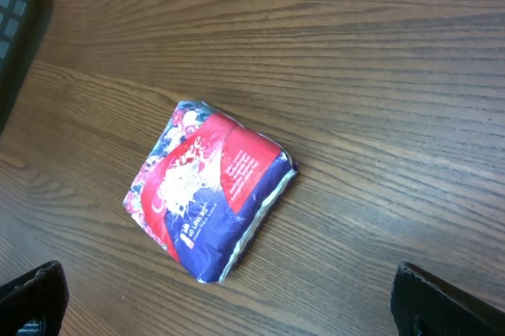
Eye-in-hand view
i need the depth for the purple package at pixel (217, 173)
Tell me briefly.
The camera sees the purple package at pixel (217, 173) at a depth of 28.4 centimetres.

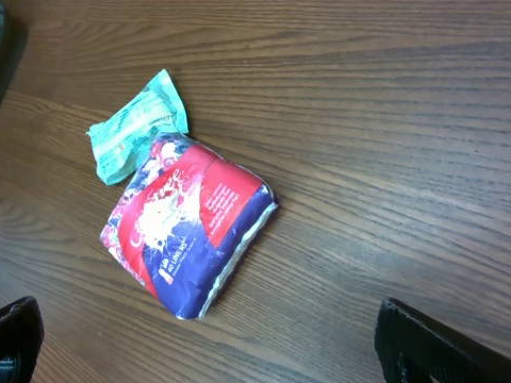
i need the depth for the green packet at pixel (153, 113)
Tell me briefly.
The camera sees the green packet at pixel (153, 113) at a depth of 35.8 centimetres.

